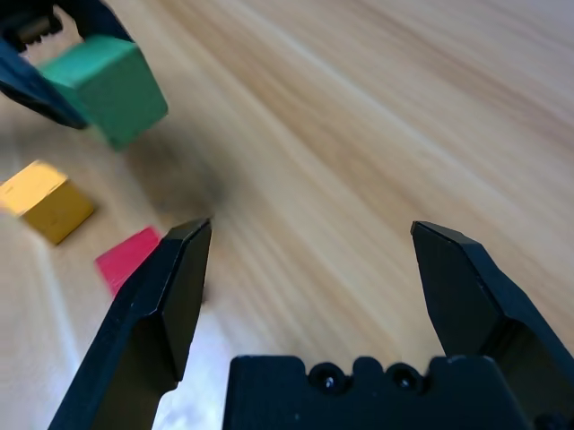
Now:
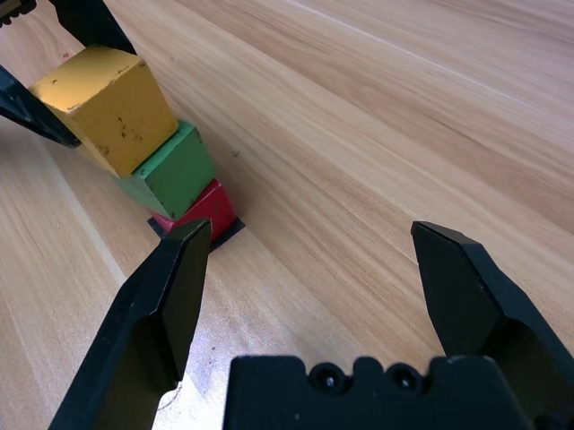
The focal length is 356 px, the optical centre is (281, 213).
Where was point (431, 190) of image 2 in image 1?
[401, 291]
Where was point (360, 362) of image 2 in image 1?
on the gripper
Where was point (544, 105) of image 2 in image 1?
[532, 211]
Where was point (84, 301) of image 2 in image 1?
[27, 361]
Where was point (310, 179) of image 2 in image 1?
[281, 258]
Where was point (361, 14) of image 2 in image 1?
[366, 75]
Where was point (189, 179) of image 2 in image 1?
hidden
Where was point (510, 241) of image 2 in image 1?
hidden
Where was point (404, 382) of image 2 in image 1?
on the gripper
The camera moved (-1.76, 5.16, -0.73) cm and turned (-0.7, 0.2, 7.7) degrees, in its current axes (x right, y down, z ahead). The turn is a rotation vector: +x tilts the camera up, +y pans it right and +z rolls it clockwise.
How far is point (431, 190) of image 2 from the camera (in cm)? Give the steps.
Same point in image 1: (401, 291)
Lens distortion: small
Without the rotation = (401, 291) rotated by (0.7, -0.2, -7.7) degrees = (408, 270)
Shift in y = 270 - 190 = 80 px
Pixels from centre = 270 - 213 = 57 px
Depth = (focal length · move down - pixels from centre · move ahead) / shift = (356 · 5.16 - 57 · (-0.73)) / 80 = (1836.96 - (-41.61)) / 80 = 1878.57 / 80 = 23.5 cm
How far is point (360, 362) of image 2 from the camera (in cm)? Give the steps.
Same point in image 1: it moves with the camera, so can't triangulate
Estimated depth ≈ 6.3 cm
